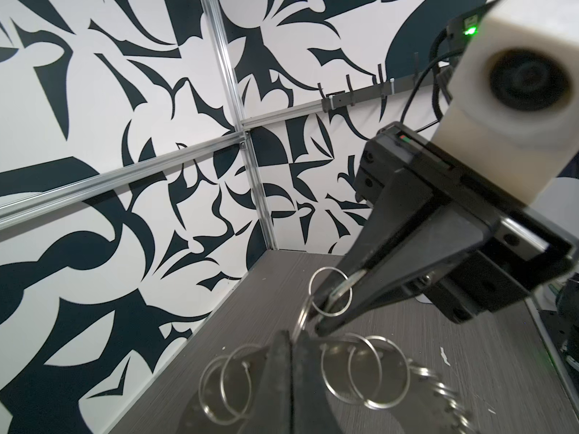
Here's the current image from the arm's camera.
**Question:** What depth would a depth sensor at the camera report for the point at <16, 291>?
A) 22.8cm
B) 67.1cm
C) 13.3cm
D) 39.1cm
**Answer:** D

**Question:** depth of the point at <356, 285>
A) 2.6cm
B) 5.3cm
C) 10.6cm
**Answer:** C

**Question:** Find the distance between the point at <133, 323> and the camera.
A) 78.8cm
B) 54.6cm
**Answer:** B

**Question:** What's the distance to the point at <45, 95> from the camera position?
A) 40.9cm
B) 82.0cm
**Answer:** A

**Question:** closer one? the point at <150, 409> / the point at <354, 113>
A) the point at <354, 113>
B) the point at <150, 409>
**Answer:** B

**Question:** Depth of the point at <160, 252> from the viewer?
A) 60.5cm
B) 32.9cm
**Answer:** A

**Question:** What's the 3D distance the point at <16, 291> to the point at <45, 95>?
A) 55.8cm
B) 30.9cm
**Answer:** B

